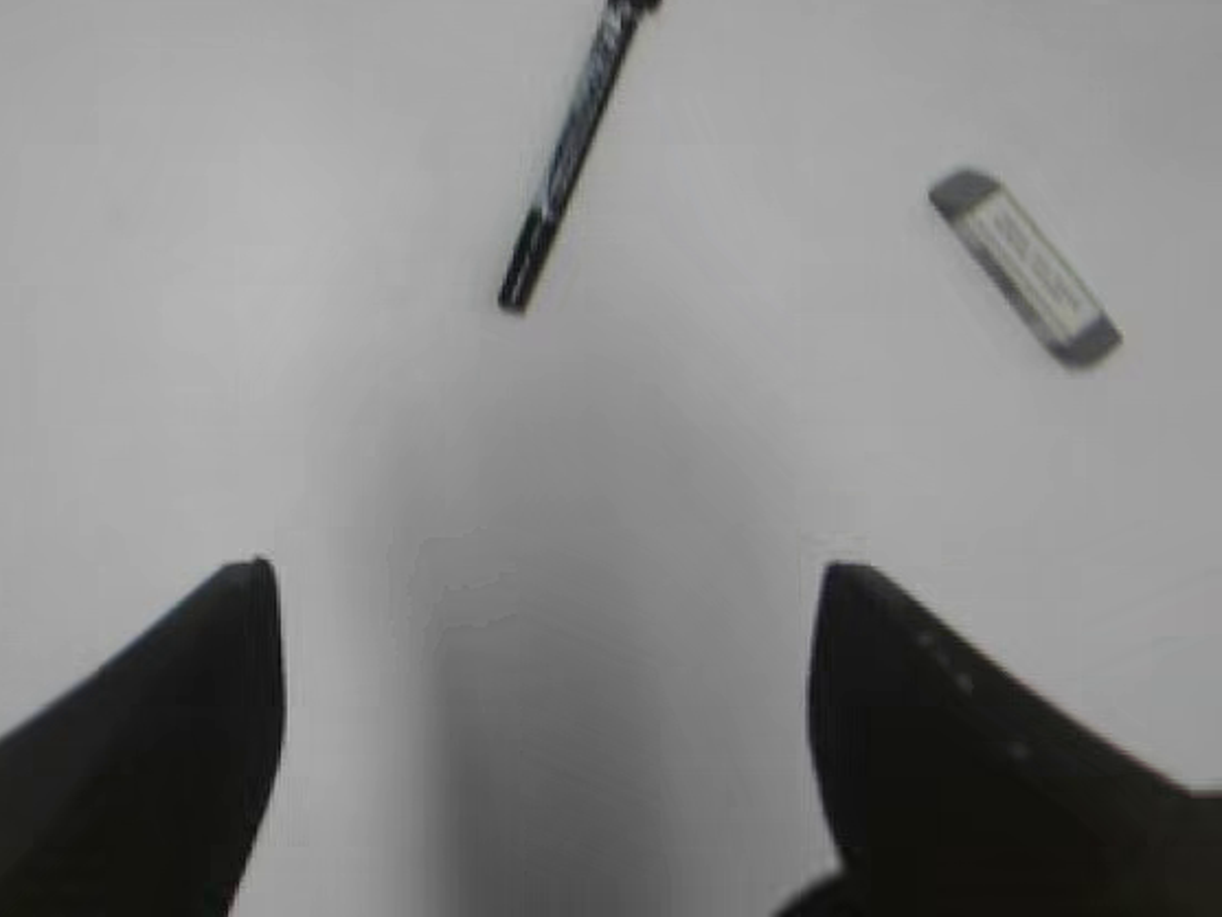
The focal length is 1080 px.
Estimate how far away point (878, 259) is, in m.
0.303
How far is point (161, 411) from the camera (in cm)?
28.6
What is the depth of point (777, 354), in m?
0.299
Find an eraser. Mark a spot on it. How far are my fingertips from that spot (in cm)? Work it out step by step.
Where the fingertips would meet: pixel (540, 636), depth: about 12.0 cm
Eraser: pixel (1025, 264), depth: about 29.6 cm
Ahead = object depth - fingertip depth = 29.6 - 12.0 = 17.6 cm
Right of the fingertips: about 13.5 cm
Down from the fingertips: about -5.6 cm
Distance = sqrt(ahead^2 + right^2 + down^2) = sqrt(17.6^2 + 13.5^2 + (-5.6)^2) = 22.9 cm
